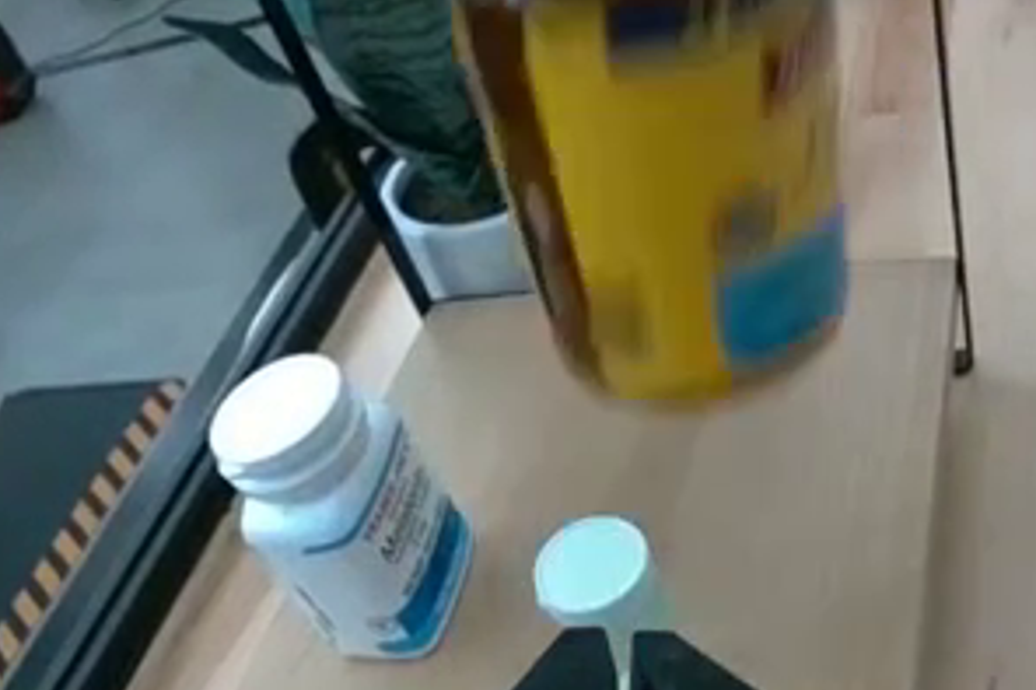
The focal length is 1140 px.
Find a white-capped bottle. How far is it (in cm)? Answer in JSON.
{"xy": [355, 527], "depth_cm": 29.9}
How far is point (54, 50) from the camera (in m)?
3.79
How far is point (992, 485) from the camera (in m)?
0.36
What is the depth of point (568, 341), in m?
0.25
